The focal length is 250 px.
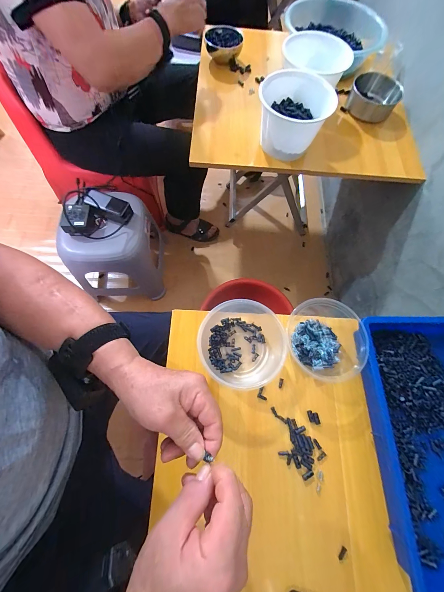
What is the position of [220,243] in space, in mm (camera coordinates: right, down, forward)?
(-8, -239, 1128)

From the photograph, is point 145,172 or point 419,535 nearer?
point 419,535

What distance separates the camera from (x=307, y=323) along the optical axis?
18.41 inches

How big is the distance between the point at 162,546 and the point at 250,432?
9.50 inches

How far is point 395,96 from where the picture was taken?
680 mm

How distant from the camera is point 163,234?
3.610 ft

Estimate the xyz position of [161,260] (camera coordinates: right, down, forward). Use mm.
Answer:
(-266, -155, 1088)

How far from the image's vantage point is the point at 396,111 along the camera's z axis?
2.218 ft

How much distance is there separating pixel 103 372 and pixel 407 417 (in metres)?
0.480

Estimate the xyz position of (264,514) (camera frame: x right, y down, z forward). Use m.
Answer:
(0.064, 0.333, 0.376)

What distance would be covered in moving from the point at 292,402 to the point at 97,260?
665 millimetres

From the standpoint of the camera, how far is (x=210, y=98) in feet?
2.342

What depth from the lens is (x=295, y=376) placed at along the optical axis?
44.3 cm

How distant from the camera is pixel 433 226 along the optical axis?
0.614m

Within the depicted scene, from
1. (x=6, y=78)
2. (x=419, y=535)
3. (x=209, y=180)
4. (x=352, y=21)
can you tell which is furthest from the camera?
(x=209, y=180)

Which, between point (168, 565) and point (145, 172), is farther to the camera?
point (145, 172)

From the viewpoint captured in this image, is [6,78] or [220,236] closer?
[6,78]

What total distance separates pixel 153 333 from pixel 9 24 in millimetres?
751

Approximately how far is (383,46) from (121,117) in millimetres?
807

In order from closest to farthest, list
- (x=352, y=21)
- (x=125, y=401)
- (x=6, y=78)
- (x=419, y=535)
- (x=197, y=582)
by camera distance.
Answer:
1. (x=197, y=582)
2. (x=125, y=401)
3. (x=419, y=535)
4. (x=6, y=78)
5. (x=352, y=21)

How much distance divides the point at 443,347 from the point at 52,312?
637 millimetres

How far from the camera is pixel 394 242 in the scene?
74.7cm

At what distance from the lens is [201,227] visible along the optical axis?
3.616ft
